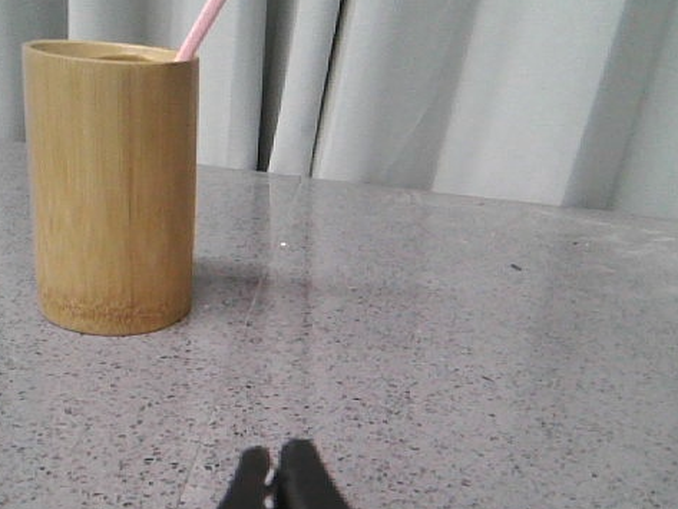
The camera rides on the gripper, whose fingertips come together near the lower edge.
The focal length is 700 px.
- The chopstick near (208,15): how far in front of the fingers, along the direction the hand points (mm)? No need to be exact.
- 238 mm
- how far r the fingers from the holder near (113,188)
Use mm. No need to be exact.
- 221 mm
- In order to align with the chopstick near (208,15), should the arm translate left or right?
- left
